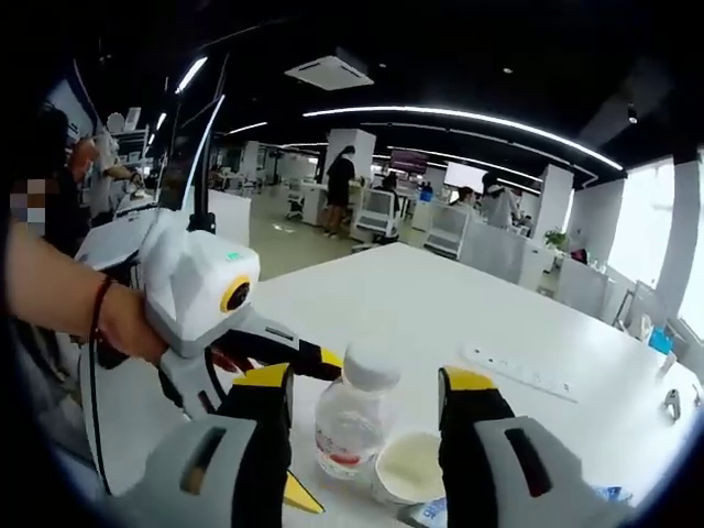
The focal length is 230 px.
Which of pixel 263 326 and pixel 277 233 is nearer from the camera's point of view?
pixel 263 326

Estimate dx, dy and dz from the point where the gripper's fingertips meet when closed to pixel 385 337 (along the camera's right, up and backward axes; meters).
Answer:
(0.031, -0.072, -0.281)

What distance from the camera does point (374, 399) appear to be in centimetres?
11.7

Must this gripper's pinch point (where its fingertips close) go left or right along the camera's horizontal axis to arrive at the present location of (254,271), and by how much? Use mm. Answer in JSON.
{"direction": "left", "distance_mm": 82}

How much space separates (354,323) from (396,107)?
435.5cm

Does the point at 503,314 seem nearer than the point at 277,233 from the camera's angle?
Yes

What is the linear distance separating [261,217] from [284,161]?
1831mm

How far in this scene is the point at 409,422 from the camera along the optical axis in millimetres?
242

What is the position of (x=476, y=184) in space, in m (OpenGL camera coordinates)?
(1.588, 1.153, -2.791)

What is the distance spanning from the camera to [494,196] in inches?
88.91

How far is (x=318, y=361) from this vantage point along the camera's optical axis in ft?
0.621

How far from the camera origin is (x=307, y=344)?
0.645ft

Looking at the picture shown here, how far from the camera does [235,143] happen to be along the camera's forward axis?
4634mm

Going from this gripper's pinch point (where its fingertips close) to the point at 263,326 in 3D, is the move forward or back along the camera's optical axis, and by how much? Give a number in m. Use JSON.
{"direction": "forward", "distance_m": 0.051}

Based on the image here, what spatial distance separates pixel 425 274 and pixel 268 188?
5254mm

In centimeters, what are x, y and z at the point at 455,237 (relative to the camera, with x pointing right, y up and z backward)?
(102.9, 33.3, -238.9)

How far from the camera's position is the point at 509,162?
174.59 inches

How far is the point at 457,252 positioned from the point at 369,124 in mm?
4513

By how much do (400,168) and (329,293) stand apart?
130.02 inches

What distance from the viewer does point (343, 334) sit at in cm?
39.8

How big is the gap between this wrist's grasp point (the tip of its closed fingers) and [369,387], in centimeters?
2.0

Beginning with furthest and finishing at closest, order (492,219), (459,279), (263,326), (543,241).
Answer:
1. (543,241)
2. (492,219)
3. (459,279)
4. (263,326)

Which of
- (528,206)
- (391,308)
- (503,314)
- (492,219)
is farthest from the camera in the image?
(528,206)

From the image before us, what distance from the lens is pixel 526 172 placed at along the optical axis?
4.291 m

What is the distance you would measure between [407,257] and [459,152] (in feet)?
17.570

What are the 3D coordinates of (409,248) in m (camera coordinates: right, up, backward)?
(0.210, 0.086, -1.009)

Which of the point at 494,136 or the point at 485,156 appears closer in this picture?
the point at 494,136
